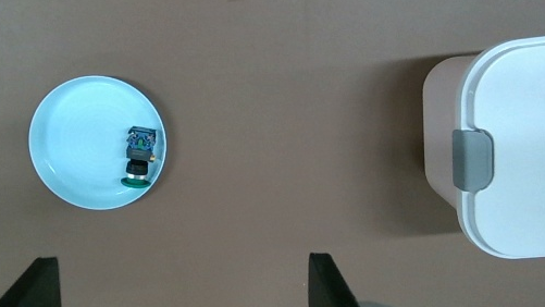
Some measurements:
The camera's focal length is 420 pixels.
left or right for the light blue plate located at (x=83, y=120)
Easy: left.
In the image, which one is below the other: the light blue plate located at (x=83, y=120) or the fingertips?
The fingertips appear below the light blue plate located at (x=83, y=120) in the image.
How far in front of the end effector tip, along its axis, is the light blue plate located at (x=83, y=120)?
Roughly 41.7 cm ahead of the tips.
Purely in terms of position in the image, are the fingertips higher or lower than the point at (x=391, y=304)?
In the image, the fingertips appear higher than the point at (x=391, y=304).
